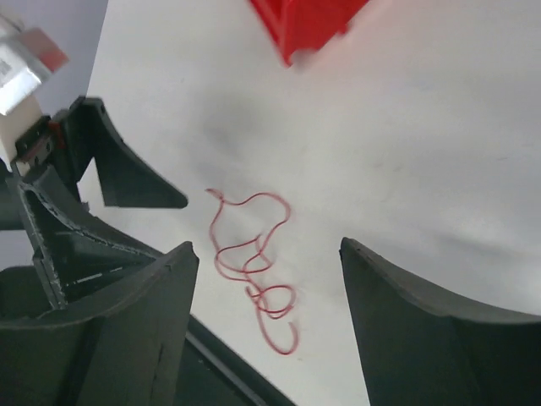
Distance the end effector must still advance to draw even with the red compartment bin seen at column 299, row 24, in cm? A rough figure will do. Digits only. 21
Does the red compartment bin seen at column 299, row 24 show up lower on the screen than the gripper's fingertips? no
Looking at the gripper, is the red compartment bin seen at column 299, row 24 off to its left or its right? right
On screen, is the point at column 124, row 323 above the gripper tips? no
